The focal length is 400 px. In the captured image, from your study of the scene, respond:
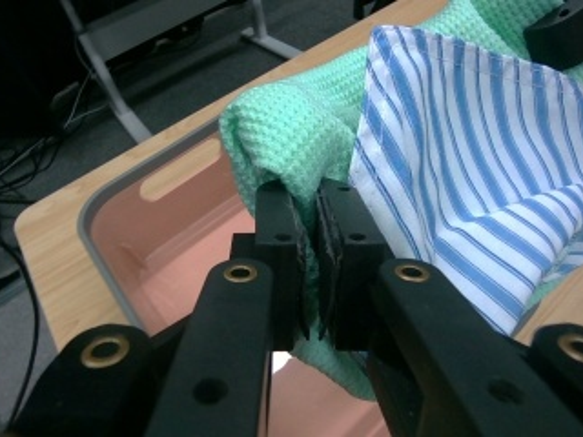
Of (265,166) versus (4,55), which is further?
(4,55)

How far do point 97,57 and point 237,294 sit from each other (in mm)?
1752

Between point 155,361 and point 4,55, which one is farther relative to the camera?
point 4,55

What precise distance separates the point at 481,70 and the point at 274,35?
1.986 m

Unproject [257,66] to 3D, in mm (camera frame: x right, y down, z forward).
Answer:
(-157, -701, 1814)

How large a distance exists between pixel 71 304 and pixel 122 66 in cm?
193.6

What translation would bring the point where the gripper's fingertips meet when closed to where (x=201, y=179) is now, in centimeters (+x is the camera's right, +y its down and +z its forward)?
(-8.8, -3.8, 24.8)

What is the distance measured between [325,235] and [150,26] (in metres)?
1.829

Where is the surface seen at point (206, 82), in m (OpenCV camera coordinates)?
(-0.389, -0.622, 1.794)

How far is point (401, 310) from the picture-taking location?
2.46 inches

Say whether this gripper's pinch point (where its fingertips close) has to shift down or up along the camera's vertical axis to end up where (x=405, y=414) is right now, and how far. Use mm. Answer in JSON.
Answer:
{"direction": "down", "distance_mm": 30}

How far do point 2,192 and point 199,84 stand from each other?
0.933 meters

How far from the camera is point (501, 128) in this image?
13.1 cm

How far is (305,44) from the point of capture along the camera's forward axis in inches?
71.79

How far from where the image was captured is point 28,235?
1.349 feet

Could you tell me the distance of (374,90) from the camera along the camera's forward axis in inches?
4.25

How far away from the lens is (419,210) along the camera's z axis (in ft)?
0.356

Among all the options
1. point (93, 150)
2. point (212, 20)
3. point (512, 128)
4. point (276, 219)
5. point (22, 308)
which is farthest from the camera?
point (212, 20)

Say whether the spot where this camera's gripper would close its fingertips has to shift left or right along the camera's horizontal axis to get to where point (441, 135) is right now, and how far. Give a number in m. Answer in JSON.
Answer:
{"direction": "right", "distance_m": 0.040}

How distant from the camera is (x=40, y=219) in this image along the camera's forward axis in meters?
0.424

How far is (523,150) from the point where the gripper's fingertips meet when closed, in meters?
0.079

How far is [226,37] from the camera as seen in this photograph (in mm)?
2041

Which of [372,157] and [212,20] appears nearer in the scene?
[372,157]

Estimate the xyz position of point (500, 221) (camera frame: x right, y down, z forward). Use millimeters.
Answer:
(61, 1, 118)

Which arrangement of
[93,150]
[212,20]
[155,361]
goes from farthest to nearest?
[212,20], [93,150], [155,361]

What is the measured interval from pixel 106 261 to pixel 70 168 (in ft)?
5.015

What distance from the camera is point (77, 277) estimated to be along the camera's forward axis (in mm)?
367
